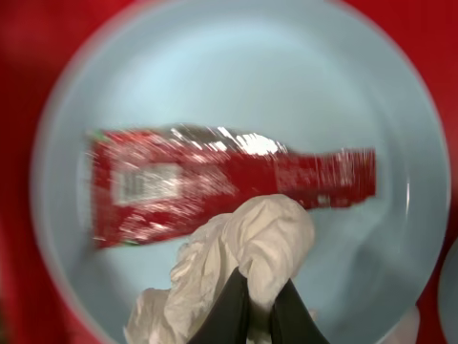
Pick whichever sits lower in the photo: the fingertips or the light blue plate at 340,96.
The fingertips.
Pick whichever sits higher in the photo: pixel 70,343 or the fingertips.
The fingertips.
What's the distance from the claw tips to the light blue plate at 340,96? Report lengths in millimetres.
Roughly 100 mm.
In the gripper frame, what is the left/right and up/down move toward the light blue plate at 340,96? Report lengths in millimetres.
Right by 39 mm, up by 39 mm.
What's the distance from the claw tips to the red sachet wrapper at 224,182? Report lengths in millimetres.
Roughly 64 mm.
